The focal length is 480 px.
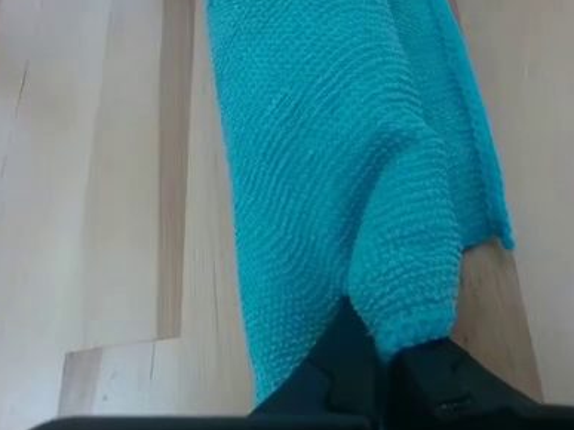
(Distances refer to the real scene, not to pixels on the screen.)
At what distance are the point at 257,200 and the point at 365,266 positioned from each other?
0.111 feet

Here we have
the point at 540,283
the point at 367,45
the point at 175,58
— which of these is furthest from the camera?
the point at 175,58

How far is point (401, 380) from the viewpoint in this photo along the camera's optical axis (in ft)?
0.237

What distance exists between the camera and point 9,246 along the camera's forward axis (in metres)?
0.168

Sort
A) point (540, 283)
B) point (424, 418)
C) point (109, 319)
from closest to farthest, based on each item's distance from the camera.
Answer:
1. point (424, 418)
2. point (540, 283)
3. point (109, 319)

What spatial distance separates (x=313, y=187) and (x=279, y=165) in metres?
0.011

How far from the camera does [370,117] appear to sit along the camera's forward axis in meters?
0.108

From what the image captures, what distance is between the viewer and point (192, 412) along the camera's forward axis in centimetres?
11.8

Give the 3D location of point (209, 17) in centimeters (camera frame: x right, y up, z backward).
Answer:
(-2.1, 5.5, -13.8)

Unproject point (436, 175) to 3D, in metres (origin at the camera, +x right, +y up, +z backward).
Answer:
(0.032, 0.008, -0.100)

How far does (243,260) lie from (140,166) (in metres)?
0.058

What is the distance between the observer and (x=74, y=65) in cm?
18.6

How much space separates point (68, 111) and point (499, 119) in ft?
0.478

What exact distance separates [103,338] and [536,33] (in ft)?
0.455

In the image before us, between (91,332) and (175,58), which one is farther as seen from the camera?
(175,58)

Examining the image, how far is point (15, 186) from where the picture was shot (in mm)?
177

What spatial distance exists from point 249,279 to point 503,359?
5.8cm

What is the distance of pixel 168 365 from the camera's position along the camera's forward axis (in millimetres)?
125

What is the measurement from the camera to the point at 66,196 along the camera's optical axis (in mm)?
164

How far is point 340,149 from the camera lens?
0.110 meters

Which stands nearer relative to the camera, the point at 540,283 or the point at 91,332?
the point at 540,283

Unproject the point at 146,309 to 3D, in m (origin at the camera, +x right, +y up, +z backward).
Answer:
(-0.039, -0.026, -0.135)

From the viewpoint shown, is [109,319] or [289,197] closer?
[289,197]
